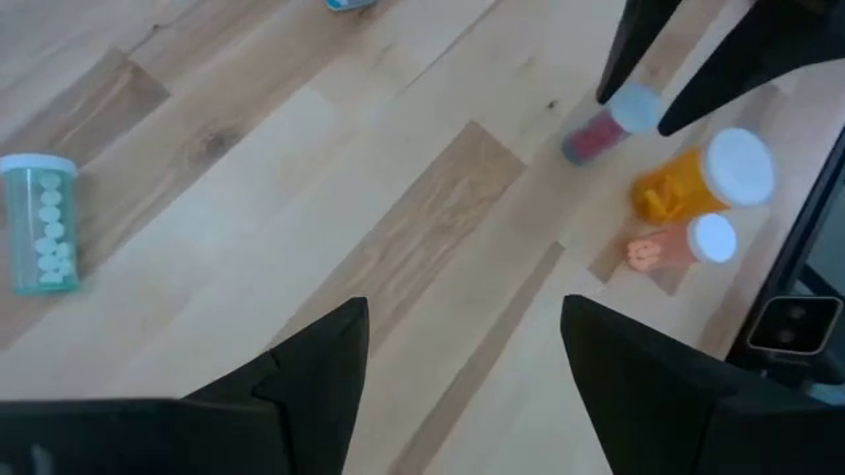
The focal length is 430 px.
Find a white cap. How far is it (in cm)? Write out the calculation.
Position in the image: (710, 235)
Edges: (711, 214), (711, 261)
Apparent span = 261 - 214 = 47 px
Actual span ≈ 2.6 cm
Depth = focal length × actual span / apparent span = 430 × 2.6 / 47 = 23.8 cm
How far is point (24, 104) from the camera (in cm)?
21.6
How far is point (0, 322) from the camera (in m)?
0.197
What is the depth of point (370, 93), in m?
0.262
